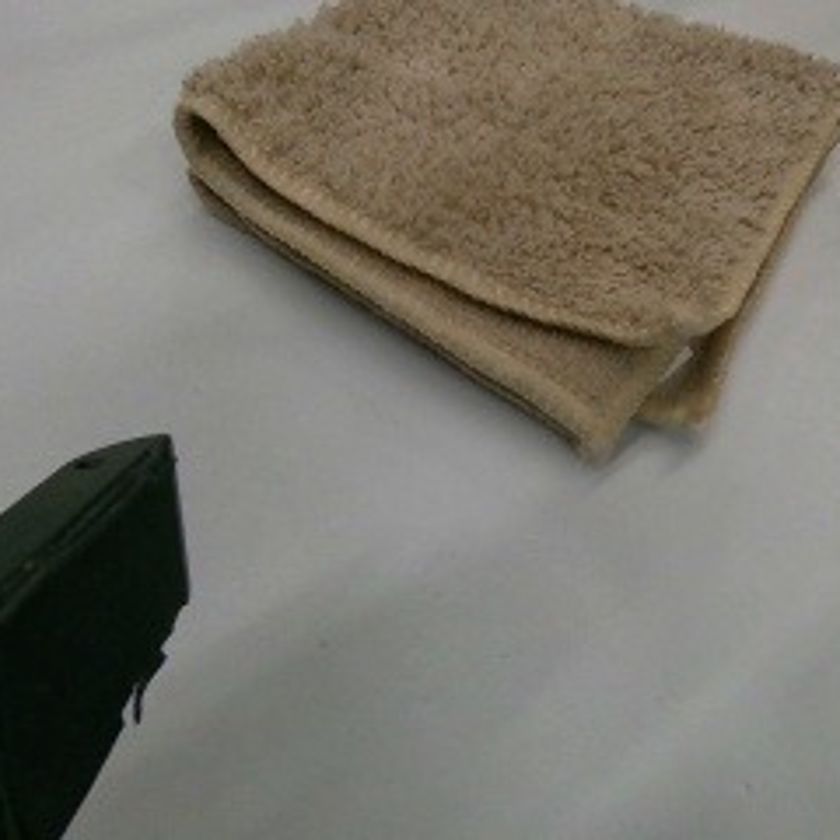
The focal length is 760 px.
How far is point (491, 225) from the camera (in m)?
0.161
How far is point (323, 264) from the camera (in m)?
0.161
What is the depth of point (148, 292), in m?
0.166
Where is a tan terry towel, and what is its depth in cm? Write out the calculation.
Position in the image: (526, 166)
Edges: (246, 45), (754, 280)
Size in pixels = sqrt((754 - 246)**2 + (280 - 45)**2) = 560 px
Physical size ~ 12.6 cm
Depth = focal length * physical size / size in pixels = 760 * 12.6 / 560 = 17.1 cm
